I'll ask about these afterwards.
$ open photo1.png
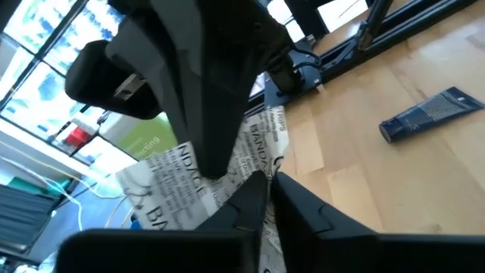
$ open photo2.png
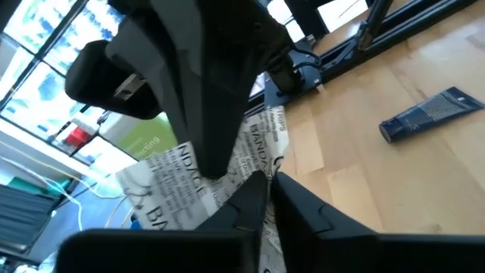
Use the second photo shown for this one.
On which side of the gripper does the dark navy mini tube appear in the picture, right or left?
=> right
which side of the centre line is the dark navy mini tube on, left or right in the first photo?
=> right
